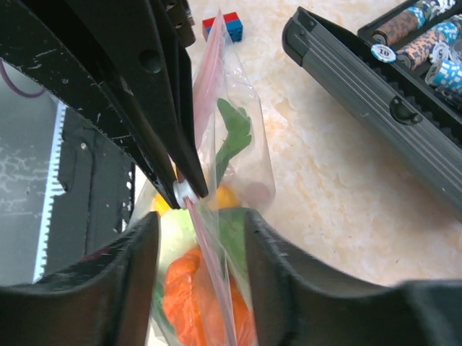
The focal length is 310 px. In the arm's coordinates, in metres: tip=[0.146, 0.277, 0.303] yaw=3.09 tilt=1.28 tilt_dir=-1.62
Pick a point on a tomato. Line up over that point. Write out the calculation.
Tomato: at (193, 287)
Spot straight below the gripper: (202, 226)
Error right in the image ≈ -0.007 m
Error up in the image ≈ -0.027 m
Image right, in the arm's axes = (cos(yaw), sin(yaw)) = (cos(3.09), sin(3.09)) = (-0.999, 0.052)
Image up, in the arm's axes = (-sin(yaw), cos(yaw)) = (-0.052, -0.999)
Move = error right * image right + error up * image up = -0.007 * (-0.999, 0.052) + (-0.027) * (-0.052, -0.999) = (0.008, 0.027) m
New position = tip + move = (0.146, 0.277) + (0.008, 0.027) = (0.154, 0.304) m
Distance to move = sqrt(0.008^2 + 0.027^2) = 0.028 m
Lined up before moving (within 0.02 m)? 0.028 >= 0.02, so no
